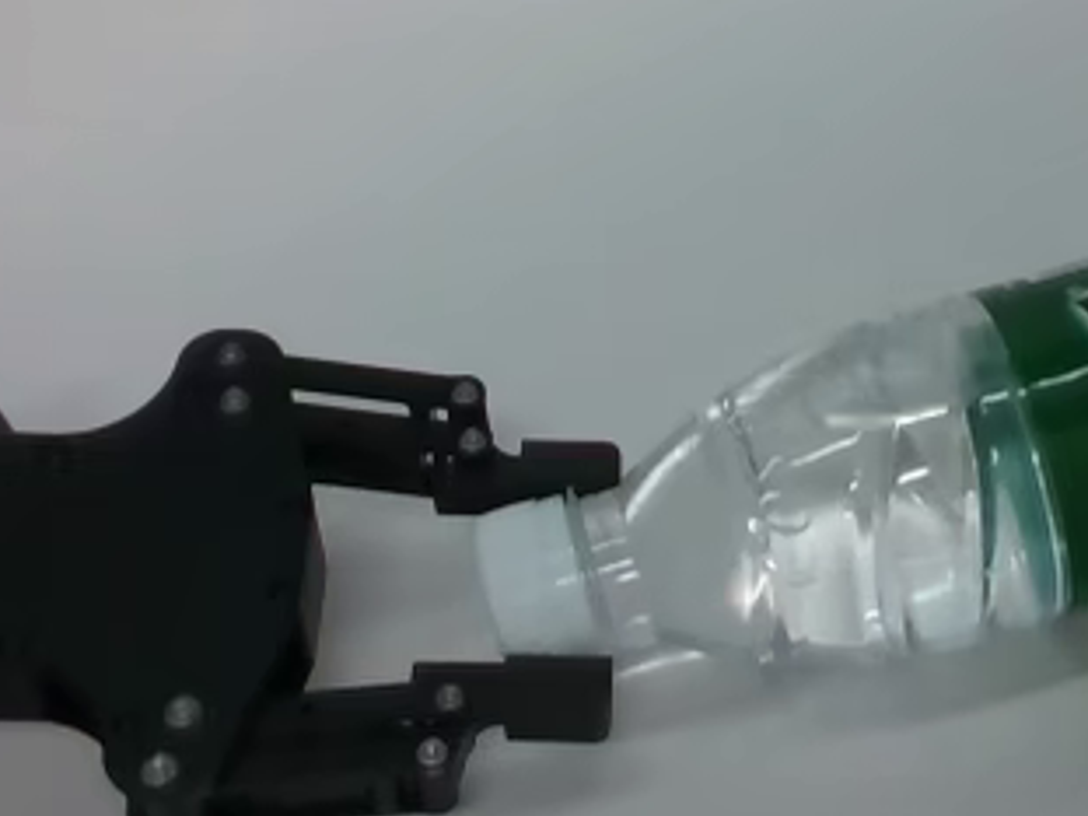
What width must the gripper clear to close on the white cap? ~18 millimetres.
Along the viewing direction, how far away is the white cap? ~351 millimetres.
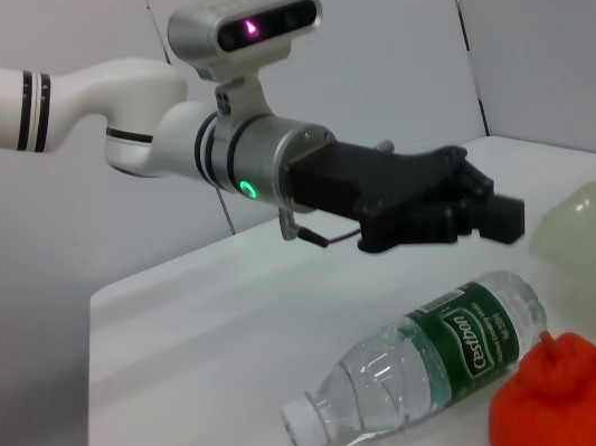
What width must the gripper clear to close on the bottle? ~57 millimetres.
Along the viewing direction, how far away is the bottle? ~411 millimetres.
